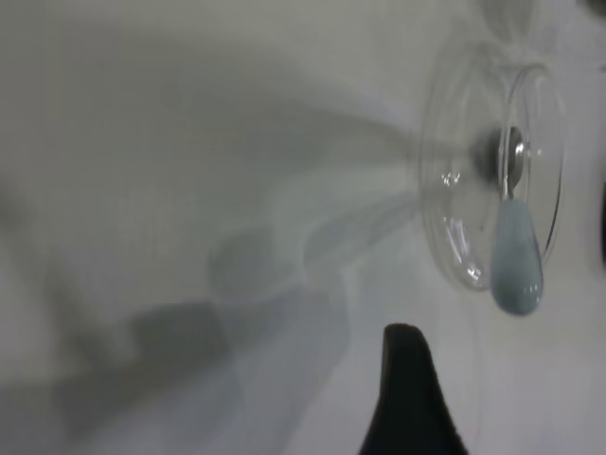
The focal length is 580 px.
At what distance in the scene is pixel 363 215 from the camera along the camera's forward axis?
0.549ft

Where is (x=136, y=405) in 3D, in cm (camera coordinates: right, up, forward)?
(-3.2, -3.2, 10.8)

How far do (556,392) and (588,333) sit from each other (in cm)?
8.1

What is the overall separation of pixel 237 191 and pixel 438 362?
0.407 ft

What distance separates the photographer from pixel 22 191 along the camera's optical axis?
88 millimetres

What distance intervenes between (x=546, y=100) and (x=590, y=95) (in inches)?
3.80

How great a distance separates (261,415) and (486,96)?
16.1 cm

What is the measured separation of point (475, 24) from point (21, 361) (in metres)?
0.195

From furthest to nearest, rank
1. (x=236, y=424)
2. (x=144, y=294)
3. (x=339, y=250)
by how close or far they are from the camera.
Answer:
(x=339, y=250) → (x=236, y=424) → (x=144, y=294)

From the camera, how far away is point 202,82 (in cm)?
11.6

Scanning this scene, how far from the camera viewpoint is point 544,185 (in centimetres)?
30.9

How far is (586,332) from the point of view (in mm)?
411

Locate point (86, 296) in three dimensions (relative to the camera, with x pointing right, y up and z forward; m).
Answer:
(-0.037, -0.010, 0.098)

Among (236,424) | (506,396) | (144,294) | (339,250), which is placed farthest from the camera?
(506,396)

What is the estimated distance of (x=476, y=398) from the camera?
9.78 inches

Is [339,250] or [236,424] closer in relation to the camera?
[236,424]

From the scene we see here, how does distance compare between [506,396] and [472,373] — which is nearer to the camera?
[472,373]

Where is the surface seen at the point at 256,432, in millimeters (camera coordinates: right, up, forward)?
(-12, -46, 135)

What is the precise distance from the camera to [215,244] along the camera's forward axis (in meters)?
0.121

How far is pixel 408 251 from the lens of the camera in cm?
19.1

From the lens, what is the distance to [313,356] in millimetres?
152

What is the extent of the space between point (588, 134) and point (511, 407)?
0.192 metres

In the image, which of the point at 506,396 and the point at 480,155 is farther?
the point at 506,396
